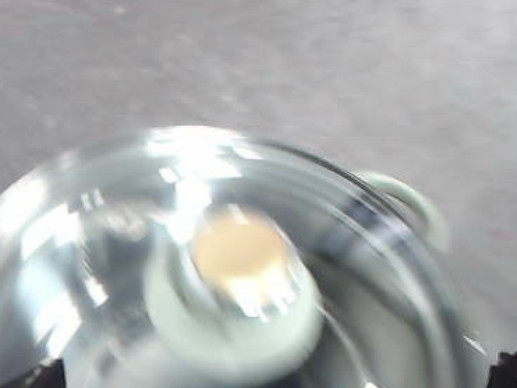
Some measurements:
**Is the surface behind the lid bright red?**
No, the surface behind the lid is grey.

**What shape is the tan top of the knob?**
Round

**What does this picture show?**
A blurry close view from above of a shiny lid with a pale green and tan knob, on what looks like a pot with a pale handle, against a grey surface.

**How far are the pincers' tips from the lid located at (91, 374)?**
23.6 centimeters.

